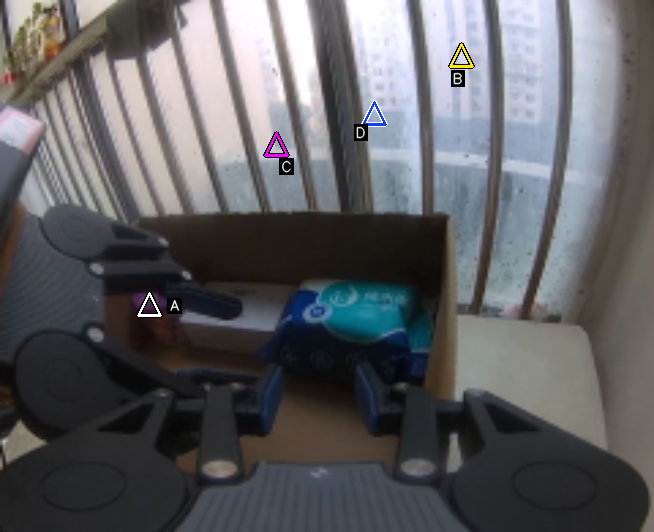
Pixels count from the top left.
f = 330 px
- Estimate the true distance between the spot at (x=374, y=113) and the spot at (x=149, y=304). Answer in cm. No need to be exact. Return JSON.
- {"answer_cm": 50}
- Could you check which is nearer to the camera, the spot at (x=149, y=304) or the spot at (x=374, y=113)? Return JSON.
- {"answer": "spot at (x=149, y=304)"}
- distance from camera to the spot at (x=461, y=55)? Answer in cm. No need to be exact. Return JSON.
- {"answer_cm": 44}
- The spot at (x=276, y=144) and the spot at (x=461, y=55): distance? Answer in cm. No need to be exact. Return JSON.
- {"answer_cm": 40}
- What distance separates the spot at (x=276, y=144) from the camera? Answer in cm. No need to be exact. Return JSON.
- {"answer_cm": 66}
